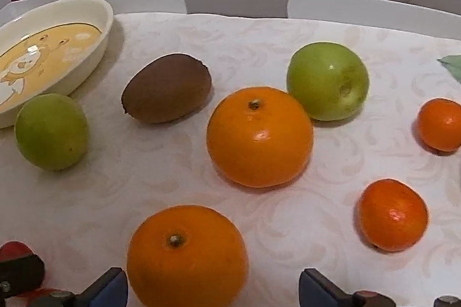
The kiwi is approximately 6.5 centimetres in width.
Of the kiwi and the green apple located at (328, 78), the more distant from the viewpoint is the kiwi.
